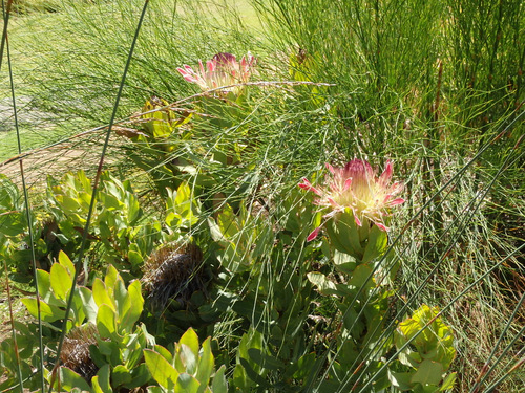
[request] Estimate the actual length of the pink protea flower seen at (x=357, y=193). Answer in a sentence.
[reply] My estimate is 0.14 m.
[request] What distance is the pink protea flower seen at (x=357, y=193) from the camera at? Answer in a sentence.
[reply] It's 1.28 m away.
